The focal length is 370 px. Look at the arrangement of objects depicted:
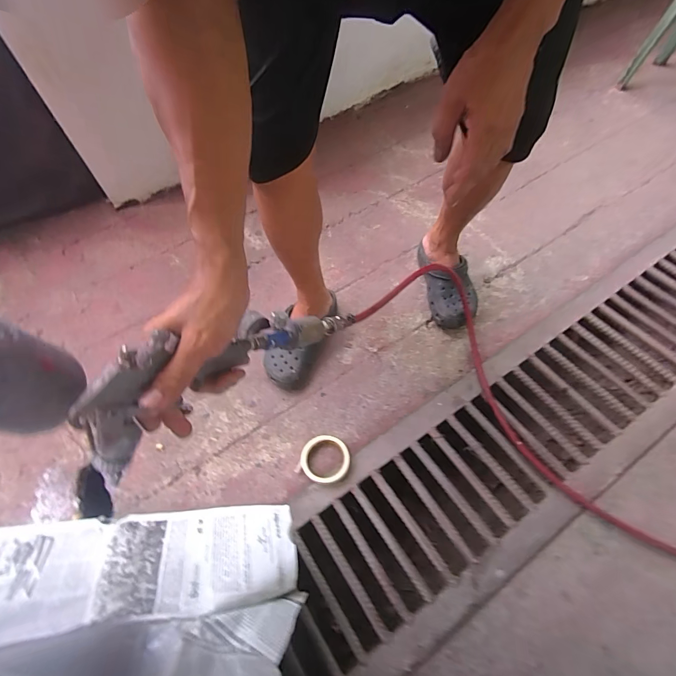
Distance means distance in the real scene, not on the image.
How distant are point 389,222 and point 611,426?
0.742 m

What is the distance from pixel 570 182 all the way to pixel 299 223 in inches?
38.81

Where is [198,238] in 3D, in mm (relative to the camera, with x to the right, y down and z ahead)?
(-123, -85, 321)

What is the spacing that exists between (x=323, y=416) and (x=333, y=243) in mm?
511

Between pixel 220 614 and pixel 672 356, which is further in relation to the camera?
pixel 672 356

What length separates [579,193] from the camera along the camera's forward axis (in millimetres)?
1151

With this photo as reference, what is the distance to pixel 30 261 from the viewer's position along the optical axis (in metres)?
1.050

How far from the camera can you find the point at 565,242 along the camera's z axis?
1047 mm

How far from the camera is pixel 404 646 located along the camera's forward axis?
1.932ft

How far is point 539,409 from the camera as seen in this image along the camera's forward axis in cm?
80.3

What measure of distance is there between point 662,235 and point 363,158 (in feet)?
2.953

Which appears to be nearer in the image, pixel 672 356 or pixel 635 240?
pixel 672 356

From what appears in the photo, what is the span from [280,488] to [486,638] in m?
0.429

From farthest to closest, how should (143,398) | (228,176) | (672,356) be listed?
(672,356) > (228,176) > (143,398)

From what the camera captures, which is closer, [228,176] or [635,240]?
[228,176]

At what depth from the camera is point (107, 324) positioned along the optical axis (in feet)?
2.967

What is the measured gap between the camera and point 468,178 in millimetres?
432

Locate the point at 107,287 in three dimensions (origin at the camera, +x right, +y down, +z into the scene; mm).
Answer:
(-628, -135, 983)

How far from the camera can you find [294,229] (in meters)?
0.657

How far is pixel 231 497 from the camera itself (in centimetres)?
70.8

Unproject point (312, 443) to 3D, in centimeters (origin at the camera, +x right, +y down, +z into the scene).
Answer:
(-5.3, 21.9, 74.5)

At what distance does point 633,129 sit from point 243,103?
60.90 inches

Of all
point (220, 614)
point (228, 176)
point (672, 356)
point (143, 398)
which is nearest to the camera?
point (143, 398)
